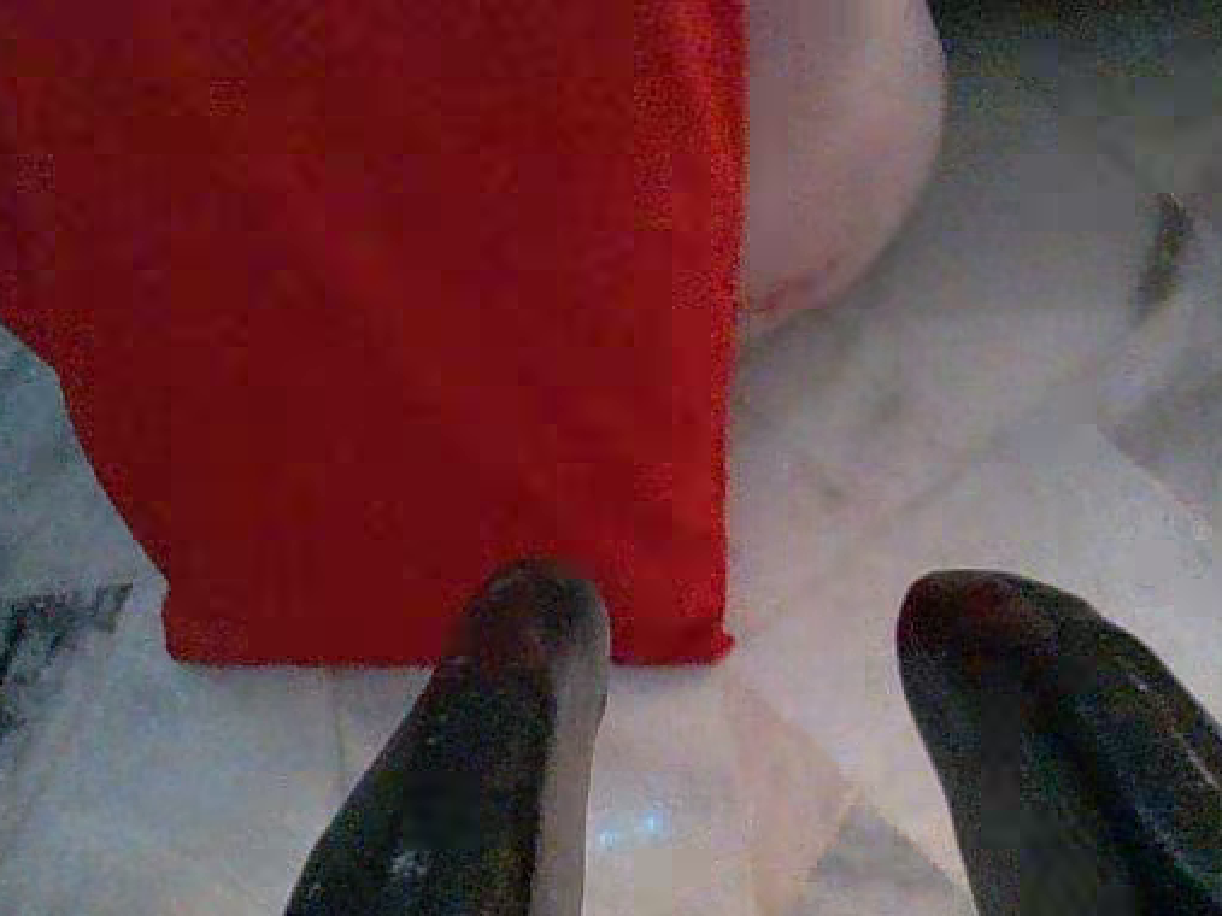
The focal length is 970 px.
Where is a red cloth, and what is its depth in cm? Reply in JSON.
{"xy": [369, 276], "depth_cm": 39.8}
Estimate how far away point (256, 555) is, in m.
0.551
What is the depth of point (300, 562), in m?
0.551
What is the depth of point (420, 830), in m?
0.061
